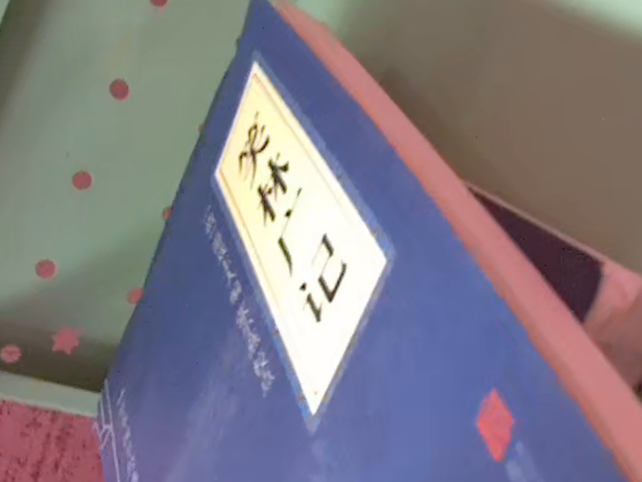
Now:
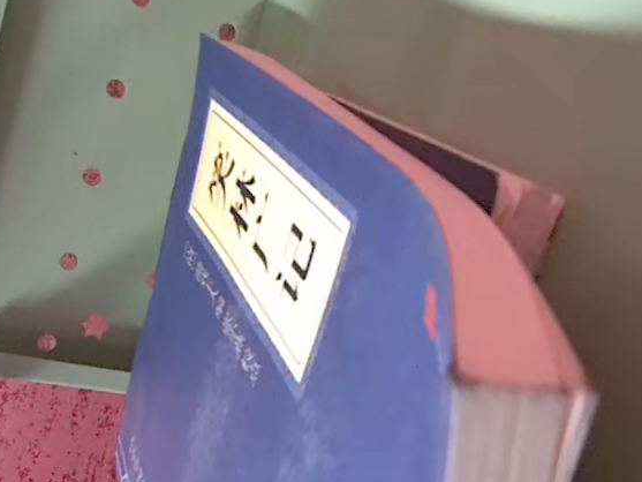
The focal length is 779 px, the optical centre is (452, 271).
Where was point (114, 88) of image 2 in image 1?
[118, 88]
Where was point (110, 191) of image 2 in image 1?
[99, 198]
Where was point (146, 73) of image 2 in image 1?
[154, 77]
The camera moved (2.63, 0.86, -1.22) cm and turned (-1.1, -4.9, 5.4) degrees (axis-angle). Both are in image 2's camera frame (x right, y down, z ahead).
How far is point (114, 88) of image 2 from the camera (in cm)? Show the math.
In image 1: (118, 88)
Lens distortion: small, but non-square pixels can throw off triangulation
Depth by eye ≈ 26.8 cm
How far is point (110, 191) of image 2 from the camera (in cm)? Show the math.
In image 1: (99, 198)
Lens distortion: small
Without the rotation = (99, 198) rotated by (1.1, 4.9, -5.4) degrees = (170, 215)
Disparity in x = 170 − 110 = 60 px
Pixels from centre = 170 − 452 = -282 px
Depth = (focal length × move right − pixels from centre × move ahead) / disparity = (779 × 2.63 − (-282) × (-1.22)) / 60 = (2048.77 − 344.04) / 60 = 1704.73 / 60 = 28.4 cm
